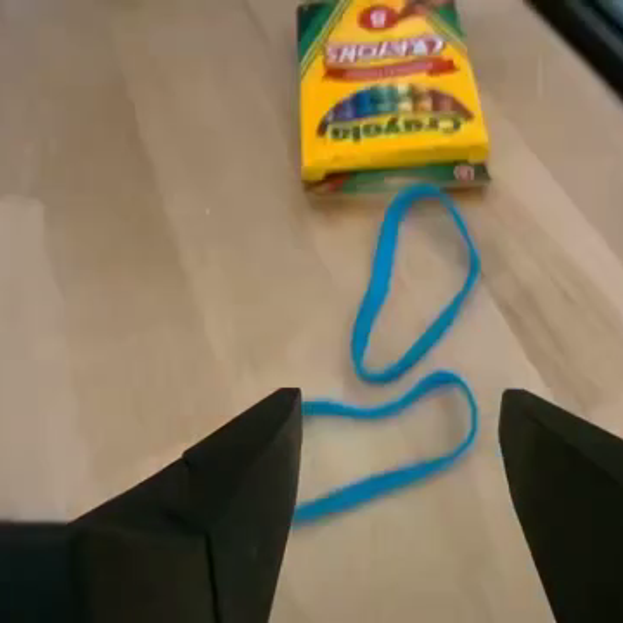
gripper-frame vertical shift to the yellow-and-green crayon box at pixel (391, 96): up by 0.062 meters
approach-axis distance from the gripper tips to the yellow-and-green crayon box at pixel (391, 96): 0.144 meters
